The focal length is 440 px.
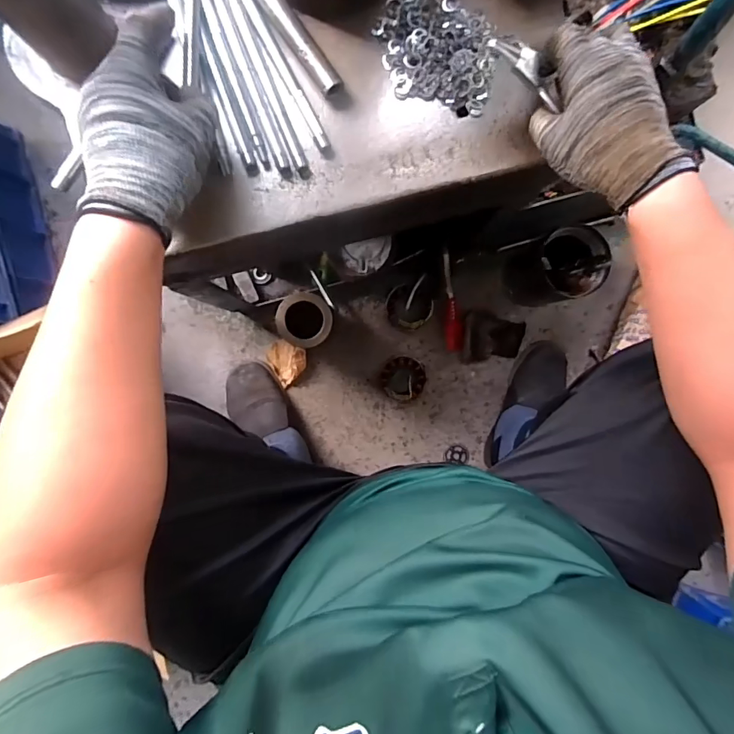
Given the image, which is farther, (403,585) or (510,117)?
(510,117)

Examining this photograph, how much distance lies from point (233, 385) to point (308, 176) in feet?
1.61

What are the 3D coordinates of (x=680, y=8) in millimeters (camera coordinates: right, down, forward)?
(323, -369, 426)

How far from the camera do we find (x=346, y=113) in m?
0.40

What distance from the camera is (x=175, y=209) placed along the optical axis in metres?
0.33

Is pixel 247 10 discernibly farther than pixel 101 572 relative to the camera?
Yes

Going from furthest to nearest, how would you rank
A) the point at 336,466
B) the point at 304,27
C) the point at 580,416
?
the point at 336,466 > the point at 580,416 > the point at 304,27

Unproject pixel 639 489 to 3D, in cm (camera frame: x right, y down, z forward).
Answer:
(27.6, 12.3, 42.7)

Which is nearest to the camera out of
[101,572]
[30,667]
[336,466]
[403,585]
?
[30,667]

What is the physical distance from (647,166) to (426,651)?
1.225ft

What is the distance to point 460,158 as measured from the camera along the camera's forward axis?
15.90 inches

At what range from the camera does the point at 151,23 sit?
1.075ft

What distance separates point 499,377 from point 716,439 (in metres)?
0.53

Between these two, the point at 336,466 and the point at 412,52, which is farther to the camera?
the point at 336,466

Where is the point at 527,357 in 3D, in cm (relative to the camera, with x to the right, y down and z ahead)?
(31.8, -1.9, 84.5)

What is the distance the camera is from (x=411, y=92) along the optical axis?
0.40 meters

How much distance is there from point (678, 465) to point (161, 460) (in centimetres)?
44.7

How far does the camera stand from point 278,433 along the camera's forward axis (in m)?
0.76

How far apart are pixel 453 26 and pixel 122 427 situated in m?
0.43

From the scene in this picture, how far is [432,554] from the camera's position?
1.114ft

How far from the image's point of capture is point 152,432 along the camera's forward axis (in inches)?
13.31

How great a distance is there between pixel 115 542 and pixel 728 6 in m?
0.68

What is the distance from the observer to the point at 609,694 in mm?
226
